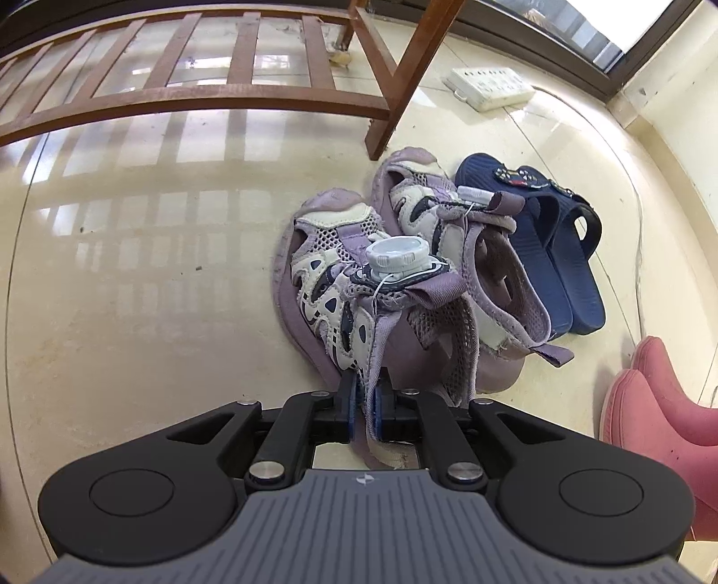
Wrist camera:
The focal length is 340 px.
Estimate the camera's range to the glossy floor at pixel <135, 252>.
Roughly 18.6 centimeters.
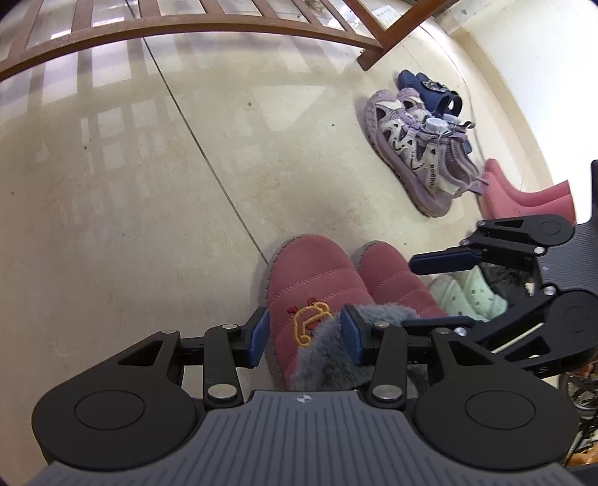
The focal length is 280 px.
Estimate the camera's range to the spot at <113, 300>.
Roughly 15.9 centimeters.
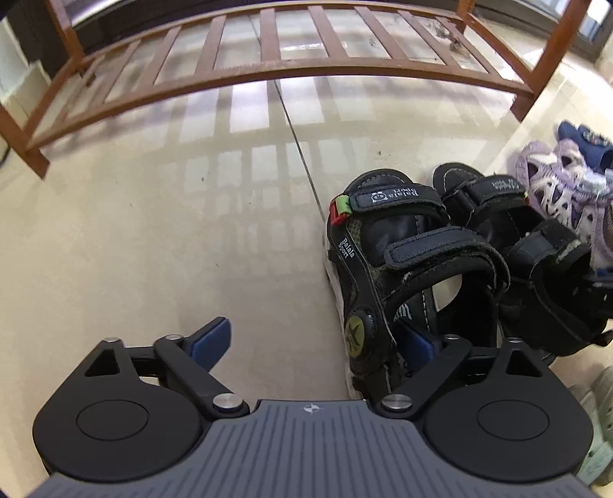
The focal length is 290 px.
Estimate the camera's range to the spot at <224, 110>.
Roughly 29.4 centimeters.
